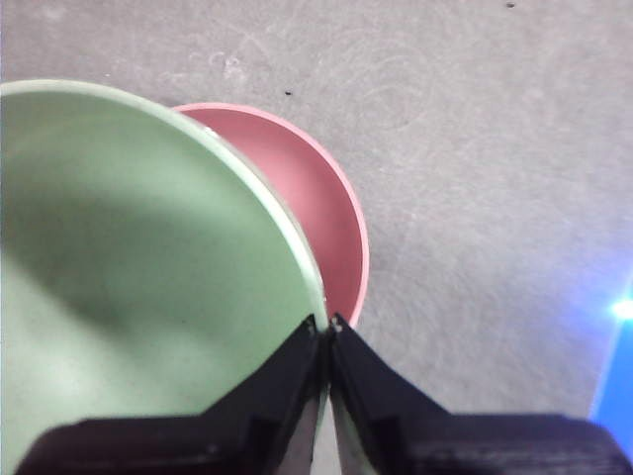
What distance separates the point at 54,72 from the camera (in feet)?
1.08

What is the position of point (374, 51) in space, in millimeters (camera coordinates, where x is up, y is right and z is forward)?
(130, 35, 314)

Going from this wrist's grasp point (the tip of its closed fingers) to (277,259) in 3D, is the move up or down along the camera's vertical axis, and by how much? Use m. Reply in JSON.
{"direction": "up", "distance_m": 0.020}

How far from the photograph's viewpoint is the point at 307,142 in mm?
243

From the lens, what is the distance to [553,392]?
11.10 inches

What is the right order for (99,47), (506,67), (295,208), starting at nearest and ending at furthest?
(295,208), (506,67), (99,47)

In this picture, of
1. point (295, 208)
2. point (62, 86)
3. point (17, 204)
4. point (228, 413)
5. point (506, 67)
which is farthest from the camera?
point (506, 67)

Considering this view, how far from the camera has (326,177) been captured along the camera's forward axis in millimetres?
250

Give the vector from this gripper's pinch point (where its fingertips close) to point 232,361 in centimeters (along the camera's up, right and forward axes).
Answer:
(-1.8, -3.3, 3.1)

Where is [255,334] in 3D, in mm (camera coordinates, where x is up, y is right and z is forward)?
(-34, -24, 159)

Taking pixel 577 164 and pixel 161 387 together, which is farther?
pixel 577 164

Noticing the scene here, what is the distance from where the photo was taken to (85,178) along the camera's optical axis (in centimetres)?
14.9

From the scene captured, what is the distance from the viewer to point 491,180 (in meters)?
0.30

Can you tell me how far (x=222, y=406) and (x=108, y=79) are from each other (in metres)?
0.32

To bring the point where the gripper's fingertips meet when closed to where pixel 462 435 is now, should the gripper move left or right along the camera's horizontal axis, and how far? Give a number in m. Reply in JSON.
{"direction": "right", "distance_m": 0.017}

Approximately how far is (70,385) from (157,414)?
33 mm

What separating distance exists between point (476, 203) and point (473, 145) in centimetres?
3.9

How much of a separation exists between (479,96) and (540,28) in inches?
2.51

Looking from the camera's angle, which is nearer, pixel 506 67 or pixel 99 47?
pixel 506 67

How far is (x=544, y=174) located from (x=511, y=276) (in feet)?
0.23

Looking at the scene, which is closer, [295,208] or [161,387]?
[161,387]

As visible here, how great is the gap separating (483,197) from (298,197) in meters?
0.12

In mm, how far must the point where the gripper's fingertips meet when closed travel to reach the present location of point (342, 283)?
118

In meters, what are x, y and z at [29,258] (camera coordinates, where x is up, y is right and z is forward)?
(-0.007, -0.103, 0.158)

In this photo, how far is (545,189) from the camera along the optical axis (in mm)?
295

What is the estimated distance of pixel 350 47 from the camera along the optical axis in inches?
12.41

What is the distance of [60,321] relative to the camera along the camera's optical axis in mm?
165
